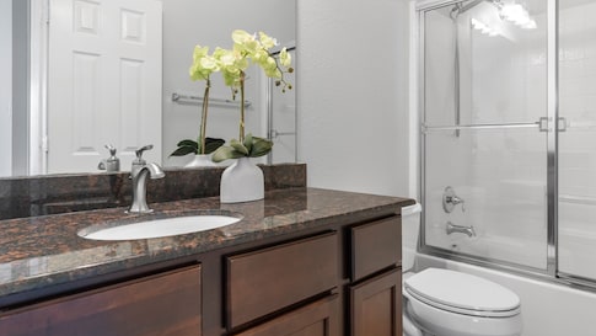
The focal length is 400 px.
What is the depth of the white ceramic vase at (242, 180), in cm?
121.9
